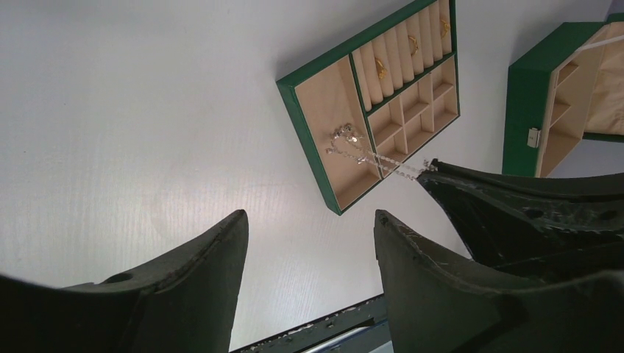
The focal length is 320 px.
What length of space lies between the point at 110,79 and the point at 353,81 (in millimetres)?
193

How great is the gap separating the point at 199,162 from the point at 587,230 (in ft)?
0.826

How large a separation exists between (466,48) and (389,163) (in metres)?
0.188

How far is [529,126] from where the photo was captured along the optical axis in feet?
1.680

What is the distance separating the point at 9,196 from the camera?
0.194 metres

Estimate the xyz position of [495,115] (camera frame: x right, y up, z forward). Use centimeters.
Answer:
(29.9, 10.3, 51.5)

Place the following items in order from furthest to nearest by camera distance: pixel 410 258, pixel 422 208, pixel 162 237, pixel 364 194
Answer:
pixel 422 208 → pixel 364 194 → pixel 162 237 → pixel 410 258

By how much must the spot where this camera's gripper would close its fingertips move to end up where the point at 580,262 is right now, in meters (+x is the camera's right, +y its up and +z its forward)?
(0.135, -0.025, 0.007)

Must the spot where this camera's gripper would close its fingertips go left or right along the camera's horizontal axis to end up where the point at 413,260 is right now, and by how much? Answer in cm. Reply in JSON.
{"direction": "right", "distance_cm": 3.0}

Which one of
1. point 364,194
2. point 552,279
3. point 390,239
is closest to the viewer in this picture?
point 390,239

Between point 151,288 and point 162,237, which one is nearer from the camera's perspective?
point 151,288

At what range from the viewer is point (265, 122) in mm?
278

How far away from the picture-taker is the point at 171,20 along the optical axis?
0.210 meters

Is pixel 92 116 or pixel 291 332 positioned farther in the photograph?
pixel 291 332

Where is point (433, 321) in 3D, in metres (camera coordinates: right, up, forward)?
(0.029, -0.035, 0.075)

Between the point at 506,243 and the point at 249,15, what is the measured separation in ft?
0.786

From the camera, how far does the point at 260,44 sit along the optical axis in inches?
9.86

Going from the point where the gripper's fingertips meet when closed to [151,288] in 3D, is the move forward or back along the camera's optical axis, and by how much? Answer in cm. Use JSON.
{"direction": "back", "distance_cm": 8.8}

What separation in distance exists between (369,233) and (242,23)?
30.1 cm

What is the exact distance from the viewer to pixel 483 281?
2.62 inches

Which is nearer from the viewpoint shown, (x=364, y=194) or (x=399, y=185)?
(x=364, y=194)

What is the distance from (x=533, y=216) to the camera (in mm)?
177

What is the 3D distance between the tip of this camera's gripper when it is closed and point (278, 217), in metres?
0.181

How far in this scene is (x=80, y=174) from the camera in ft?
0.694

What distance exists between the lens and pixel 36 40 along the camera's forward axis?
176 millimetres

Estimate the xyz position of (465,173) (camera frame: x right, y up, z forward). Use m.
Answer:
(0.106, 0.003, 0.220)

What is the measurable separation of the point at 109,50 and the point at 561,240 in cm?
28.3
